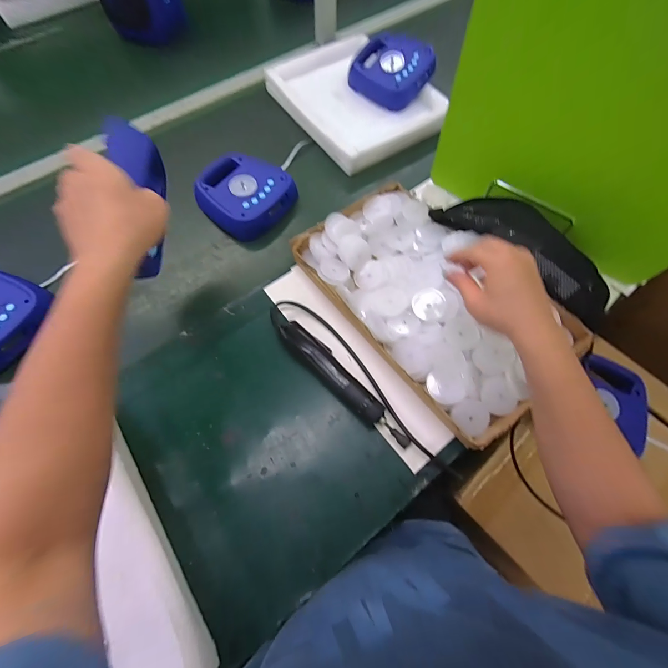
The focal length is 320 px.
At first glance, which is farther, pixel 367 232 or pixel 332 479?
pixel 367 232

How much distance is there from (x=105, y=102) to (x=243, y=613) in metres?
1.544

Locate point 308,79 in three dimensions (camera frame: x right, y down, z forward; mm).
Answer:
(-60, -593, 751)

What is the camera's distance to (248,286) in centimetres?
56.5

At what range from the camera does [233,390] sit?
48.7 centimetres

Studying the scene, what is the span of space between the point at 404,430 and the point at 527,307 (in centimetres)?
22.3

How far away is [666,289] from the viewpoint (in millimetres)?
950

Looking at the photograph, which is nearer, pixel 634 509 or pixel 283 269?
pixel 634 509

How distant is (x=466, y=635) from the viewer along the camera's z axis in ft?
0.796

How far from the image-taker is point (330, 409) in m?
0.475

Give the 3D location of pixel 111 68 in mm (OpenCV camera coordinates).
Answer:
(-752, -896, 1088)

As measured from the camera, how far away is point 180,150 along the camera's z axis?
76.9 cm

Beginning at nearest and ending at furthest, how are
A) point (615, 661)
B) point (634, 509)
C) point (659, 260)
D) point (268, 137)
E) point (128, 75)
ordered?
point (615, 661) → point (634, 509) → point (659, 260) → point (268, 137) → point (128, 75)

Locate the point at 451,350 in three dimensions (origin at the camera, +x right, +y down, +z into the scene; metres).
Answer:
(0.170, 0.024, 0.465)

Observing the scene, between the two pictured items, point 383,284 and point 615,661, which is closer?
point 615,661

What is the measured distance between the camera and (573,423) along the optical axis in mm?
337

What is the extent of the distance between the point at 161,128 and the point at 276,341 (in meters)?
0.610

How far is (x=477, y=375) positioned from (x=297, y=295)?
0.306 metres

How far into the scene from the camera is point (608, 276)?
535 millimetres

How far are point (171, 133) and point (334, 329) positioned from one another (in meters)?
0.636

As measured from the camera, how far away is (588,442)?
13.13 inches

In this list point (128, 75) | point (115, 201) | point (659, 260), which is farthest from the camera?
point (128, 75)

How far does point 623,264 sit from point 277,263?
22.88 inches
